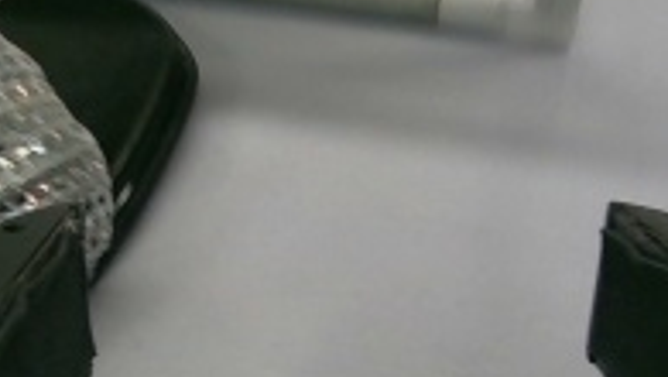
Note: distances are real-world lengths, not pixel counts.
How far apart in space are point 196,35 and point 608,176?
116 mm

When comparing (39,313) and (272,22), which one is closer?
(39,313)

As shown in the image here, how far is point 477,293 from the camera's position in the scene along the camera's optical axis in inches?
6.33

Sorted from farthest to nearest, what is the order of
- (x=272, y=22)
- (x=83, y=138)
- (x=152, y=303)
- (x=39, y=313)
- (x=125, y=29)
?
1. (x=272, y=22)
2. (x=125, y=29)
3. (x=152, y=303)
4. (x=83, y=138)
5. (x=39, y=313)

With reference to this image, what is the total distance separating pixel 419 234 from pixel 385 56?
0.058 metres

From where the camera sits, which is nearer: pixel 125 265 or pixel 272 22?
pixel 125 265

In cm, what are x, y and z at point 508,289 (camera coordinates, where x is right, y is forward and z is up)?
(3.7, 16.1, -2.2)

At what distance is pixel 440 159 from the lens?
18.3cm

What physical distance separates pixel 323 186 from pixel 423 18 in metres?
0.063

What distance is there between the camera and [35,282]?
0.248ft

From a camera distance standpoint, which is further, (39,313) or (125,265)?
(125,265)

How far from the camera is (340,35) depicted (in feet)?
0.691

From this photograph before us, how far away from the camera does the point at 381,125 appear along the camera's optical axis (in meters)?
0.190

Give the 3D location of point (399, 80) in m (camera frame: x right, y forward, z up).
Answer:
(0.017, 0.199, 0.028)

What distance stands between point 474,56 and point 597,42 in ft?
0.108

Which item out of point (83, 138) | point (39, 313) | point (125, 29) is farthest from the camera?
point (125, 29)

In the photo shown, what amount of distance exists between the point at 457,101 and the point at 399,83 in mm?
16

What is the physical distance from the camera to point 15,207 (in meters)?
0.127

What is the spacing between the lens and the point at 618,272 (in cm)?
9.3

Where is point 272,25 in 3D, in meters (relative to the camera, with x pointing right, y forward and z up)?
(-0.018, 0.214, 0.047)

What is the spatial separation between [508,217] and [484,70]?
4.7 centimetres

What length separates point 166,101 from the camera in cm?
17.9

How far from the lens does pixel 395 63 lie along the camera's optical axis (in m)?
0.204
